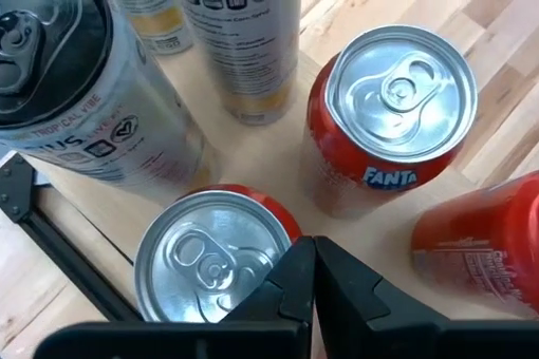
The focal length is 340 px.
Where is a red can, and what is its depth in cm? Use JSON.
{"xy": [515, 243], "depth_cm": 12.4}
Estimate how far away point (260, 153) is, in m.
0.245
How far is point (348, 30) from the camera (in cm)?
42.4
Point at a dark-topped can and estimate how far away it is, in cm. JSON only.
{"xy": [56, 84], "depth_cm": 9.1}
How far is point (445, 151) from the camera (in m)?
0.123
